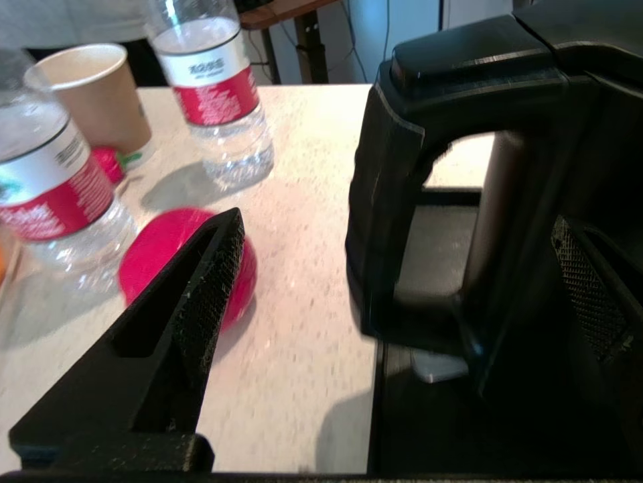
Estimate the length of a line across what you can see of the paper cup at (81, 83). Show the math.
Actual size ≈ 9.3 cm
Endpoints: (71, 48), (101, 146)
Apparent size = √((101 - 71)² + (146 - 48)²) = 102 px
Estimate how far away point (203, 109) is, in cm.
32.9
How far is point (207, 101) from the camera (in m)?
0.325
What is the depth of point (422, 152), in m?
0.124
